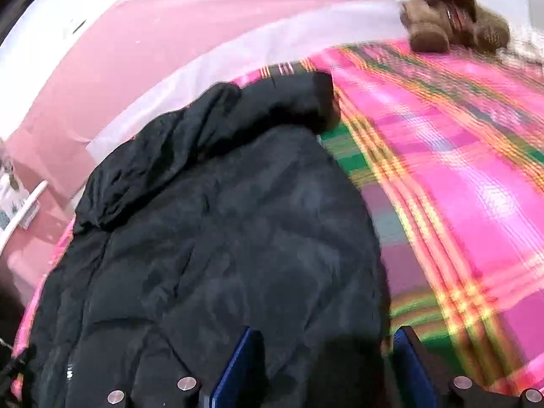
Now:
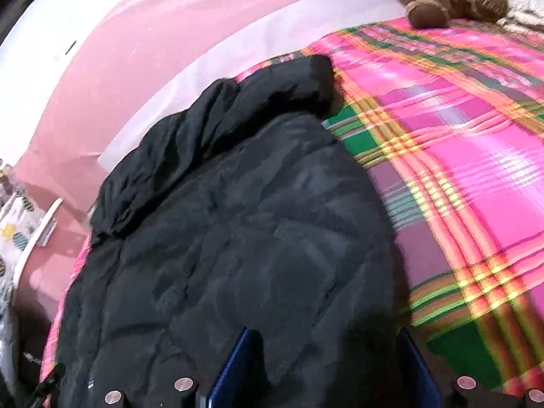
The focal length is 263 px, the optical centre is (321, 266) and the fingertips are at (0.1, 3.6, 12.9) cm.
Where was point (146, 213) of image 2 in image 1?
[136, 208]
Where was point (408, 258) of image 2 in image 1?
[390, 275]
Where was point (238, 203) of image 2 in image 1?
[233, 208]
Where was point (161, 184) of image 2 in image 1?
[155, 181]
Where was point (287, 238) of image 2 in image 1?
[282, 247]
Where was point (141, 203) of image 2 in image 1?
[133, 198]
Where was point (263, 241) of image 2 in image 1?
[258, 247]
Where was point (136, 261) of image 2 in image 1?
[126, 254]
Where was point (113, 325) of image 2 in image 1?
[96, 317]
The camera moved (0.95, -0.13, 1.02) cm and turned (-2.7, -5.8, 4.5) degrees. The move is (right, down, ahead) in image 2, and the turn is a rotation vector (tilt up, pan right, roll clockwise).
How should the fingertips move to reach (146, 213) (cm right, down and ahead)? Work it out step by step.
Match in image 1: (136, 208)
Lens distortion: too large to triangulate
Depth ≈ 25.5 cm
Right of the camera ≈ -20.6 cm
Down from the camera ≈ -6.1 cm
Offset = (right, down, depth) - fingertips = (-20.6, -6.1, 25.5) - (0.1, 3.6, 12.9) = (-20.7, -9.7, 12.6) cm
If I closed now, would that point be between the fingertips? no
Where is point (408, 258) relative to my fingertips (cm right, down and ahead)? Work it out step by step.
Match in image 1: (390, 275)
Lens distortion: too large to triangulate
Depth ≈ 13.6 cm
Right of the camera = (x - centre x) · depth / focal length = (408 - 321) · 13.6 / 263 = 4.5 cm
Down from the camera = (y - centre y) · depth / focal length = (258 - 266) · 13.6 / 263 = -0.4 cm
Offset = (right, down, depth) - fingertips = (4.5, -0.4, 13.6) - (0.1, 3.6, 12.9) = (4.4, -4.0, 0.7) cm
If I closed now, would that point be between the fingertips? no
